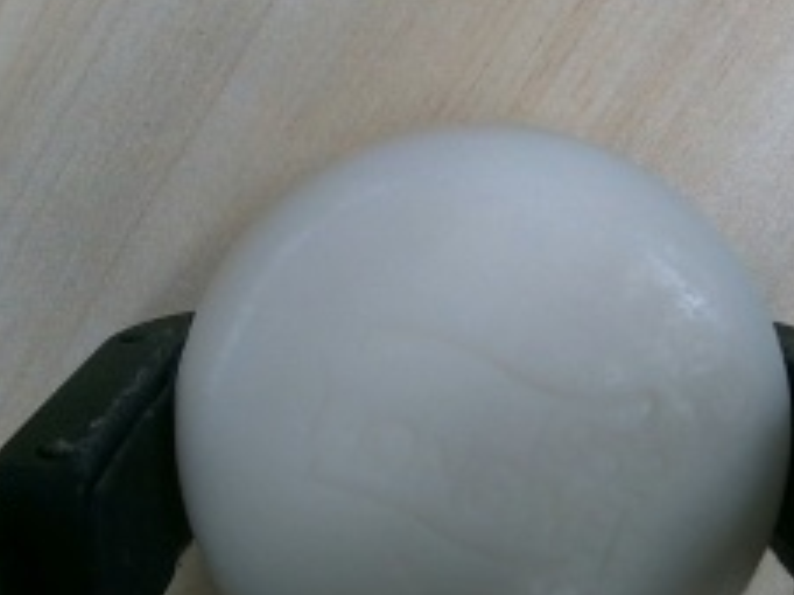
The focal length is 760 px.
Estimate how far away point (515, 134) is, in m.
0.079
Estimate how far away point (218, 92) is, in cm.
10.7
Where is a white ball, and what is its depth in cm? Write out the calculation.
Location: (480, 397)
Opposite edges: (180, 430), (788, 430)
Size in the image = 788 − 180 = 608 px
Real size ≈ 6.1 cm
Depth = focal length × real size / size in the image = 760 × 6.1 / 608 = 7.6 cm
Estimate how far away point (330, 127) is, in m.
0.108
